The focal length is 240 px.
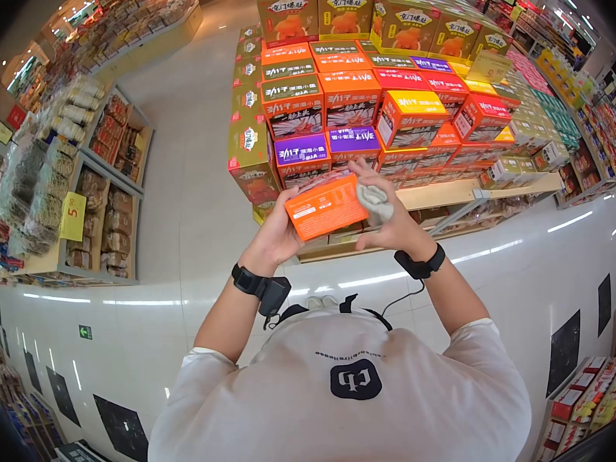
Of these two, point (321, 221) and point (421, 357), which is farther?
point (321, 221)

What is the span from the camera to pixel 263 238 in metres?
0.372

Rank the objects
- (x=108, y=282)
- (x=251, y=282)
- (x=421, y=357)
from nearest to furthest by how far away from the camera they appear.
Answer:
(x=421, y=357) → (x=251, y=282) → (x=108, y=282)

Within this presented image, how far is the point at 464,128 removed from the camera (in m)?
0.475

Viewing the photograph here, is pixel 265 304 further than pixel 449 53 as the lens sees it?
No

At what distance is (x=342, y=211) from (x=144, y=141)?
2388 mm

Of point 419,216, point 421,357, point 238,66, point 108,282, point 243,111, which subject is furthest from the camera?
point 108,282

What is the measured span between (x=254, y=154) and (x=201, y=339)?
0.358 meters

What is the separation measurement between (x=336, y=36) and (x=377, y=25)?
0.113m

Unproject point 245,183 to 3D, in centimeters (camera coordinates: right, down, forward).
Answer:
(-13.4, -10.0, 48.4)

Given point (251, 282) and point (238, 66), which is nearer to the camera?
point (251, 282)

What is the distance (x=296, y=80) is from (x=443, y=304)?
52.2 centimetres

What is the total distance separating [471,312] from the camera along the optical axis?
350mm

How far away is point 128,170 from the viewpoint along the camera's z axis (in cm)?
157.8

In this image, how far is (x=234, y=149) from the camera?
1.466ft

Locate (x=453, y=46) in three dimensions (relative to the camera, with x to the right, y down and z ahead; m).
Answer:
(0.379, -0.481, 0.384)

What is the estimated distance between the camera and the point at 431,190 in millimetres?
722

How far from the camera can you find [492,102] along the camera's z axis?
39.8 centimetres

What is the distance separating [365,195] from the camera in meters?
0.328

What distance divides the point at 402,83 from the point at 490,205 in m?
1.022

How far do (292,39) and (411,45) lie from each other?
297mm

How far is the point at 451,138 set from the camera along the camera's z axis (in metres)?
0.510

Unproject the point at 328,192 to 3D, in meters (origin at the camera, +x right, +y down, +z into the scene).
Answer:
(0.031, -0.059, 0.357)
